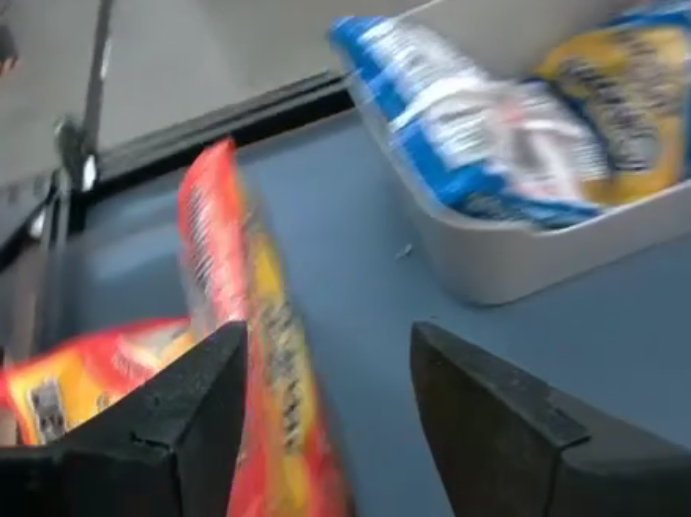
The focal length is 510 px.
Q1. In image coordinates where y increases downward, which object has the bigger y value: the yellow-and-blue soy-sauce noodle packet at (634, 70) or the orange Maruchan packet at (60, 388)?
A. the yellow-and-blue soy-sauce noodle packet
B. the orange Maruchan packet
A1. B

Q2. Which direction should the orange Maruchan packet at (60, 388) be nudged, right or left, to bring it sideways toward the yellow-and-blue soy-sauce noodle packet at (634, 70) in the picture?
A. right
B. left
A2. A

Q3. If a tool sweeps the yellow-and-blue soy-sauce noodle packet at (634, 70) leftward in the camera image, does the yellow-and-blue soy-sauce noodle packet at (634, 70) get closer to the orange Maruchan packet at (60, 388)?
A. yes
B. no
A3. A

